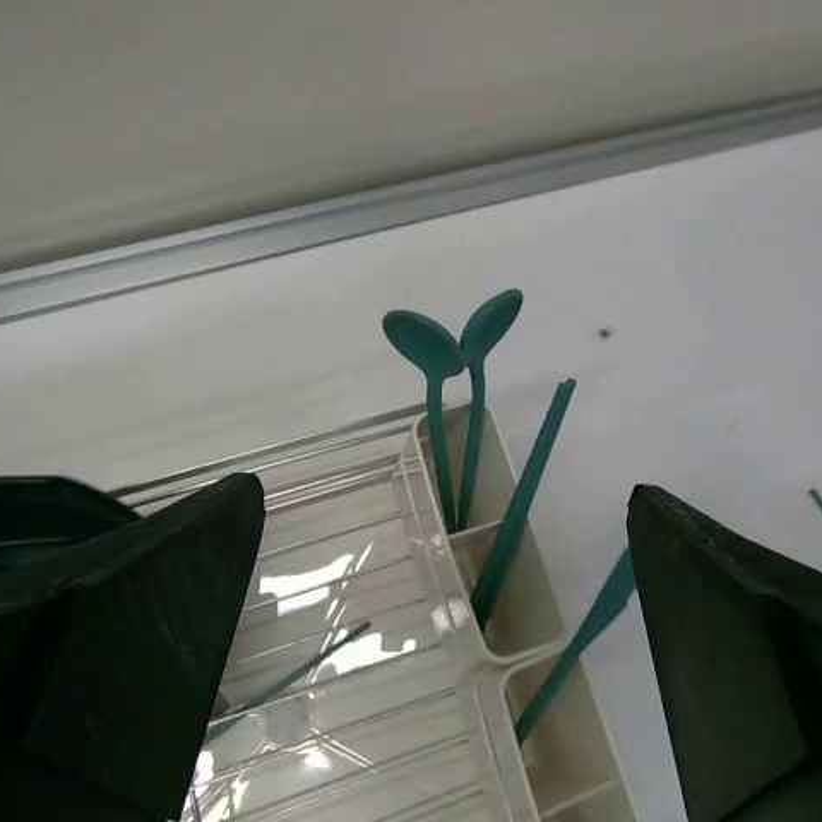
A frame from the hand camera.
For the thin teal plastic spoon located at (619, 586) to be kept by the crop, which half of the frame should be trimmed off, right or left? Left
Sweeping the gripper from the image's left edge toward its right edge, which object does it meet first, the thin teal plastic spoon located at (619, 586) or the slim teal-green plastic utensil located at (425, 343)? The slim teal-green plastic utensil
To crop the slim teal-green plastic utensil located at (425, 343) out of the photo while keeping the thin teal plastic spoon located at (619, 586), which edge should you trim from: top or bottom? Top
